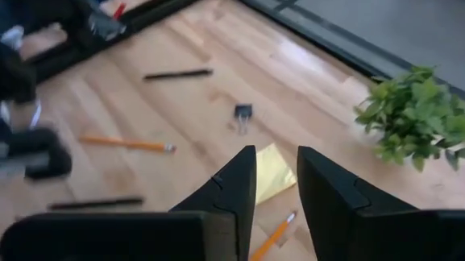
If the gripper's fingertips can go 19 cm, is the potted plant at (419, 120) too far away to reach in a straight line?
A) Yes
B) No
A) Yes
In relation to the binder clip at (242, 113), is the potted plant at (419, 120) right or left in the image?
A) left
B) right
B) right
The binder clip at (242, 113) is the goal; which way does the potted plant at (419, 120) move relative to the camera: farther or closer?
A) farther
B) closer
A) farther
